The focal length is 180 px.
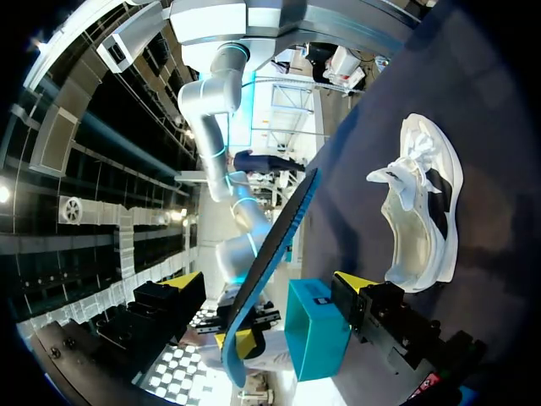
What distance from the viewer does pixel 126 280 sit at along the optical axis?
3534 millimetres

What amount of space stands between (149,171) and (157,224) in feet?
6.158

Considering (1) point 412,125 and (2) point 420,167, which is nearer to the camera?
(2) point 420,167

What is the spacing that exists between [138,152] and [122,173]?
764 mm

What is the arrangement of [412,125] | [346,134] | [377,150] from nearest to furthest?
1. [412,125]
2. [377,150]
3. [346,134]

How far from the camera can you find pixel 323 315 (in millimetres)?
412

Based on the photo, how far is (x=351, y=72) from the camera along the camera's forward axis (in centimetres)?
154.4

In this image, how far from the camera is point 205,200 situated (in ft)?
23.291

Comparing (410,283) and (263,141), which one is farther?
(263,141)

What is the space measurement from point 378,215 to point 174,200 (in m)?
7.336

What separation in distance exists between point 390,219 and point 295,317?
745 mm

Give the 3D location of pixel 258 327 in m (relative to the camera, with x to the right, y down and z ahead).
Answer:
(-0.016, 0.183, 0.228)

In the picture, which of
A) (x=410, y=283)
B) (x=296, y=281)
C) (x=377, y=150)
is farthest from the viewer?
(x=296, y=281)

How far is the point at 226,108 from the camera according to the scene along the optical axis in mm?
437

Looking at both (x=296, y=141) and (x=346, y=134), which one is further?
(x=296, y=141)

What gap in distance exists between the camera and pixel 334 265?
0.614m

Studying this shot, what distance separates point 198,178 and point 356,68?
6.231 m

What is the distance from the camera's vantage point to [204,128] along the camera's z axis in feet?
1.529

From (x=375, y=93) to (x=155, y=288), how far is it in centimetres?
57.4

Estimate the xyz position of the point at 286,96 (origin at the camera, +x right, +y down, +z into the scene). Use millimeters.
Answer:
(340, -2080, 2907)

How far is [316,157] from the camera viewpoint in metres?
0.927

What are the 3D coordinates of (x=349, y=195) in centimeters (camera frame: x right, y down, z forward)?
(26.6, -3.7, 54.9)

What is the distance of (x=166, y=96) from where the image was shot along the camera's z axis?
4134mm
